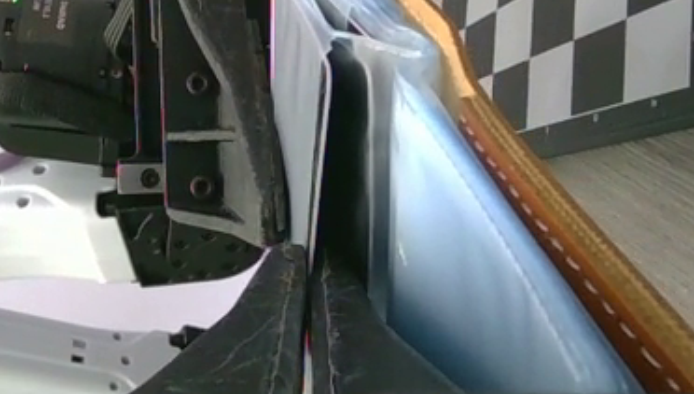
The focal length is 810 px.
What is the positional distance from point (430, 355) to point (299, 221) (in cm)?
4.9

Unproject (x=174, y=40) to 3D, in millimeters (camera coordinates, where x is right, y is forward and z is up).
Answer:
(-49, 227, 45)

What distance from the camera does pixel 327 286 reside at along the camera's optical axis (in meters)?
0.12

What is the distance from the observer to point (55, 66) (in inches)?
11.82

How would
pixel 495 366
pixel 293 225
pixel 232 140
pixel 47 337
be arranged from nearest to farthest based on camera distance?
pixel 495 366, pixel 293 225, pixel 232 140, pixel 47 337

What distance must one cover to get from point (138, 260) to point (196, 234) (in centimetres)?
3.6

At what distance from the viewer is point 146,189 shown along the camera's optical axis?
0.799 ft

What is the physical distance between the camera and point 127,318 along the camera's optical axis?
833 millimetres

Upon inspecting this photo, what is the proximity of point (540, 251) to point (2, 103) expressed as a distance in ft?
0.85

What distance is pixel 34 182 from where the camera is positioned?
0.36m

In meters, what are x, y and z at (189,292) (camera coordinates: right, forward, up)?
(-0.166, 0.846, -0.099)

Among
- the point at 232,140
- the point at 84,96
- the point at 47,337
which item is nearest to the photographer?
the point at 232,140

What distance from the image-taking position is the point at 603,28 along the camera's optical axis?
34.1cm

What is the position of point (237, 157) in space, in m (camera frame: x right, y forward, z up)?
(-0.028, 0.206, 0.010)

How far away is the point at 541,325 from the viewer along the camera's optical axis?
9.7cm

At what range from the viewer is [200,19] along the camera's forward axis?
7.99 inches

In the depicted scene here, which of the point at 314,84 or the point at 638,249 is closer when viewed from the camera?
the point at 314,84

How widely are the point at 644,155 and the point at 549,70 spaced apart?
0.207ft

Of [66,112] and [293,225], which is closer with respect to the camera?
[293,225]

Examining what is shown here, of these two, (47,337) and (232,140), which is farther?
(47,337)

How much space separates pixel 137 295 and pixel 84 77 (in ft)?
1.83

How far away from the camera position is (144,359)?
0.51m

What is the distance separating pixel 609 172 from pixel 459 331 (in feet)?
0.88
